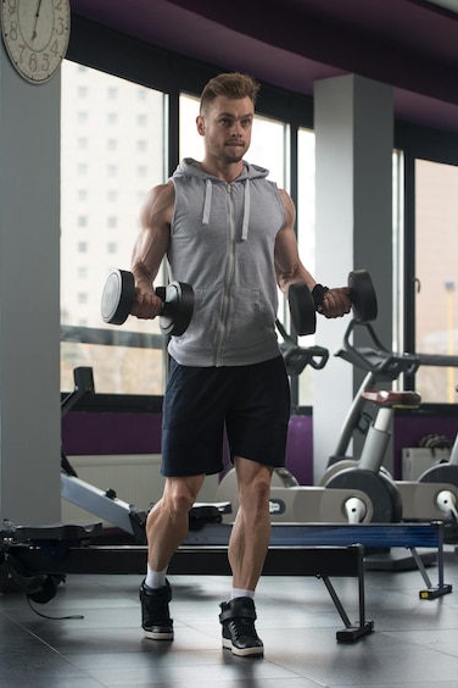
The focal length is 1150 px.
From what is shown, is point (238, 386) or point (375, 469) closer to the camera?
point (238, 386)

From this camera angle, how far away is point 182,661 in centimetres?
308

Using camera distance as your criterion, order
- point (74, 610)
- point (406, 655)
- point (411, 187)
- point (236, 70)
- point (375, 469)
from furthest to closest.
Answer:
point (411, 187)
point (236, 70)
point (375, 469)
point (74, 610)
point (406, 655)

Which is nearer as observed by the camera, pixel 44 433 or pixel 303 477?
pixel 44 433

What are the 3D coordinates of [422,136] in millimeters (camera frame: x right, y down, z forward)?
(1444, -1554, 8630)

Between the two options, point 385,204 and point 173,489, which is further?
point 385,204

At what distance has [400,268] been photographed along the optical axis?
27.8 ft

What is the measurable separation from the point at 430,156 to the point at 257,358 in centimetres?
574

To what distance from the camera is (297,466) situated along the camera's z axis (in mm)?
7447

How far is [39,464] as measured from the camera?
457 centimetres

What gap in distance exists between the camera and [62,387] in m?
6.26

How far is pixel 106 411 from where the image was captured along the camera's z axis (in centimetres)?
645

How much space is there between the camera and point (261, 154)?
7.65 m

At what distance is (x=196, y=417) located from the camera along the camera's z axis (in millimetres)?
3308

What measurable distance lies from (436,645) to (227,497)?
2780 mm

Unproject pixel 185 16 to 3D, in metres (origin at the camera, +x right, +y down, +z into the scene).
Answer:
(-0.23, -1.76, 6.21)

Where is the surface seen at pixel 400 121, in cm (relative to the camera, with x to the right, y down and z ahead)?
(125, -162, 843)

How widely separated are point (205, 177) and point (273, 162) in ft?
14.6

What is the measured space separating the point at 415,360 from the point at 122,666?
3275 millimetres

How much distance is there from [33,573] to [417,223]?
554 centimetres

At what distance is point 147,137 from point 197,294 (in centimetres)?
366

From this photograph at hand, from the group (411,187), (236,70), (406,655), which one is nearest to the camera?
(406,655)

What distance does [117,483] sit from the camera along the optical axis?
6259mm
